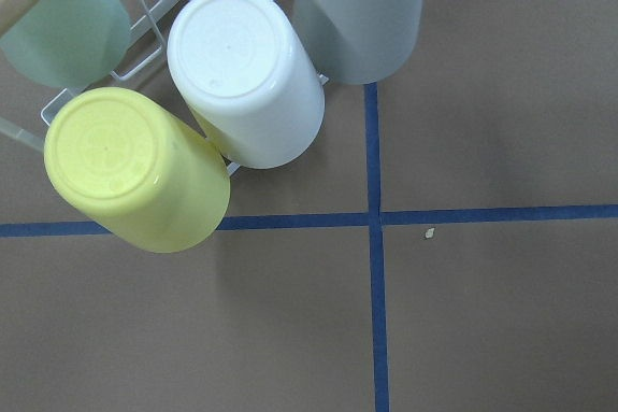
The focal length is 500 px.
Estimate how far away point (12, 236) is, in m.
0.371
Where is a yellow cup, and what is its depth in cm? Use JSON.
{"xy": [143, 174], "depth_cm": 21.1}
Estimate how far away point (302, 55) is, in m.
0.231
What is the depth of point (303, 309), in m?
0.360
